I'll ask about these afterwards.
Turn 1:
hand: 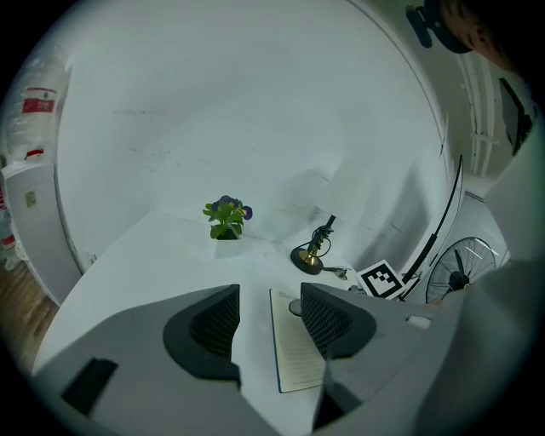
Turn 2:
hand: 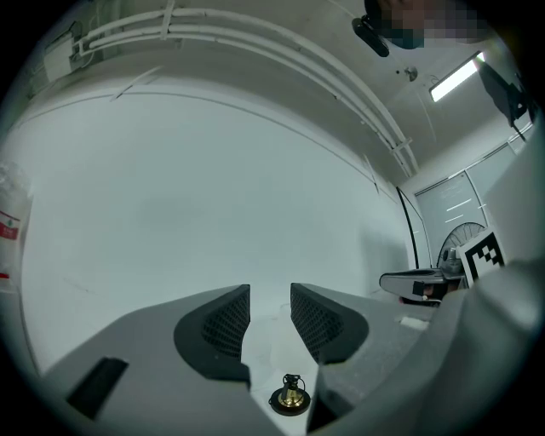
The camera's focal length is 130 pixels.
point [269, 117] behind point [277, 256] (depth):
31.5 centimeters.
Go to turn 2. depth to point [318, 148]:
92.0 centimeters.
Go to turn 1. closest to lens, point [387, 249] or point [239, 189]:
Point [239, 189].
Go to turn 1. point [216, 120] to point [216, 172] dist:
15.2 centimeters.
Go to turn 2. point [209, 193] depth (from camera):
43.9 centimeters.
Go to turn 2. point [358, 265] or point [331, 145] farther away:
Point [331, 145].
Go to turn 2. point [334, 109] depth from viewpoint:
145.8 centimeters.
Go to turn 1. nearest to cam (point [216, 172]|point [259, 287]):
Point [259, 287].
